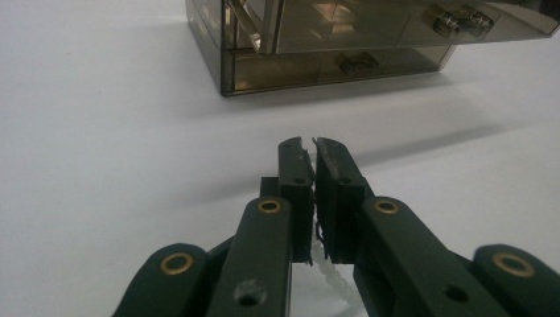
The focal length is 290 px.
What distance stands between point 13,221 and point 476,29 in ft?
0.849

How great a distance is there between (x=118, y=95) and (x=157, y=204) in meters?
0.100

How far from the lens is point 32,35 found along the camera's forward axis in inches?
9.37

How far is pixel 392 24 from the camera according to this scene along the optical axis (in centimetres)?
14.5

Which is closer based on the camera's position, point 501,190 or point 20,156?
point 20,156

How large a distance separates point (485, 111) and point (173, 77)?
27.4 centimetres

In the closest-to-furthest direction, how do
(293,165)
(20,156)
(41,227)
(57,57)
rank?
1. (293,165)
2. (41,227)
3. (20,156)
4. (57,57)

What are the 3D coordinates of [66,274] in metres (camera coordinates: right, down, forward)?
(-0.092, 0.050, 0.122)

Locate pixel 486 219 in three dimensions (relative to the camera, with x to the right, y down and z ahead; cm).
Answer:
(12.8, 3.8, 17.6)

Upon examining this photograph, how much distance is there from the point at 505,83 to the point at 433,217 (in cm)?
22.7

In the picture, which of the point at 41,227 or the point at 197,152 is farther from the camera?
the point at 197,152

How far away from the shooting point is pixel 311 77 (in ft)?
0.777

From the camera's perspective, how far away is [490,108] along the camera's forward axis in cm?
26.4

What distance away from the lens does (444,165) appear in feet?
0.669

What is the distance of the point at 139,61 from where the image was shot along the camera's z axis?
0.767 feet

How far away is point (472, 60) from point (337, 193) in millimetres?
348

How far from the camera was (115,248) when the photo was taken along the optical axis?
13.2 centimetres

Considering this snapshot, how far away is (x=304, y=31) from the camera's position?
0.419ft

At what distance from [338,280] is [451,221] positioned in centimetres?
8.5

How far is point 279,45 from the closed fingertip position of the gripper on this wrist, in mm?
56

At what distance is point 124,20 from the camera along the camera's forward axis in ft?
0.905

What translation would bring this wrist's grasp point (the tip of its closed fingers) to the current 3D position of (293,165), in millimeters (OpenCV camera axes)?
(-5, 0, -18)

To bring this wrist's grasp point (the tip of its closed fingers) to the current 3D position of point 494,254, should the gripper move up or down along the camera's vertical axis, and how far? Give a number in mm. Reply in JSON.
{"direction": "down", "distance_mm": 18}

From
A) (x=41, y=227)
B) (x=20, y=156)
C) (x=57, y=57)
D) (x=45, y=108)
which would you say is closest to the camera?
(x=41, y=227)

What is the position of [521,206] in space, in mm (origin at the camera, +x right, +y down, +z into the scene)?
(158, 32, 187)

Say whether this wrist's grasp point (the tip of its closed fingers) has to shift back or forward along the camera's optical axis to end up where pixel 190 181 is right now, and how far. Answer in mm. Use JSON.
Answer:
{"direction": "forward", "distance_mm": 52}
